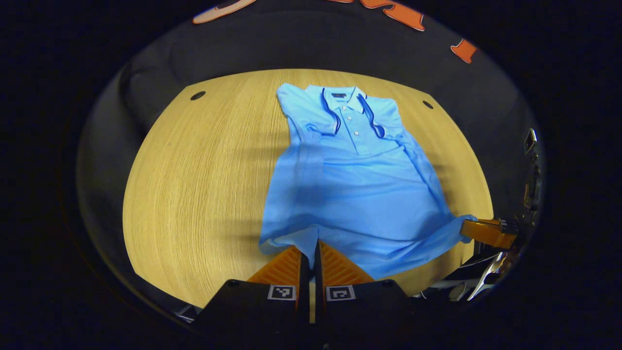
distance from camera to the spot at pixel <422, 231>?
198 mm
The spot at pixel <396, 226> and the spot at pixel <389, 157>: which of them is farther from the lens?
The spot at pixel <389, 157>
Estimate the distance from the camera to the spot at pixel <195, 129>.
279 mm
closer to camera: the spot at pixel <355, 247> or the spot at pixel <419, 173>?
The spot at pixel <355, 247>
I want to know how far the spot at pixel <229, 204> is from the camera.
205 mm
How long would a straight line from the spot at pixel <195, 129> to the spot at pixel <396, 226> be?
470 mm
